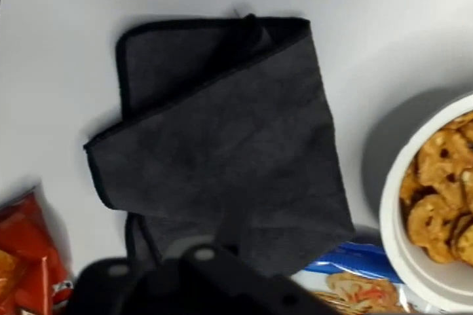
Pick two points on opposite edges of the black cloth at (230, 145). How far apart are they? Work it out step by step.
True size ≈ 15.8 cm
Edges: (92, 173), (332, 126)
Size in pixels = √((332 - 92)² + (173 - 126)²) = 245 px
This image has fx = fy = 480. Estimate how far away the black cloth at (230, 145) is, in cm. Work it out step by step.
Depth = focal length · true size / size in pixels = 480 · 15.8 / 245 = 31.0 cm
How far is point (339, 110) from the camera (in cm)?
33.2
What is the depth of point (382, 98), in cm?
33.1
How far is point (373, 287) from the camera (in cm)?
33.2
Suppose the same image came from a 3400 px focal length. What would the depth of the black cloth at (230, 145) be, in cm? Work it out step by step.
Depth = focal length · true size / size in pixels = 3400 · 15.8 / 245 = 219.3 cm
